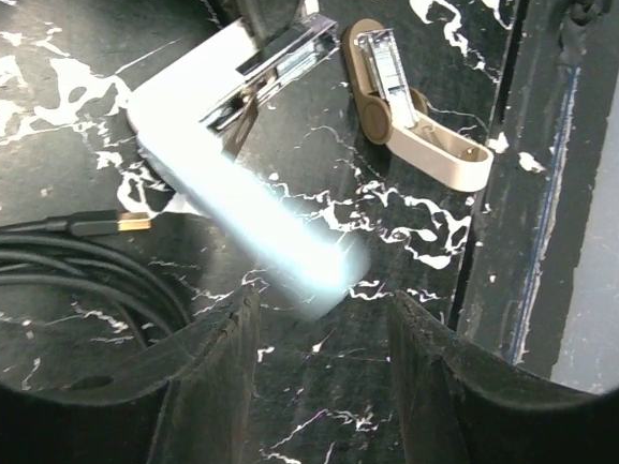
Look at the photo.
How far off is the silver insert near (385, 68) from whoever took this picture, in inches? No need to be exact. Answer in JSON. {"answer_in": 10}
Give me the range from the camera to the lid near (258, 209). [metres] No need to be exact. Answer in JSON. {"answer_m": 0.16}
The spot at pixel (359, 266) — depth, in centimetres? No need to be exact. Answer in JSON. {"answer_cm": 27}
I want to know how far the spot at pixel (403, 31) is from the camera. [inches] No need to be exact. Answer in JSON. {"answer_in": 11}
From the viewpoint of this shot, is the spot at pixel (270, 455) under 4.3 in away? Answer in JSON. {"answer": false}
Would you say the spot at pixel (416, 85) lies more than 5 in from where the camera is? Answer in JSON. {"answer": true}
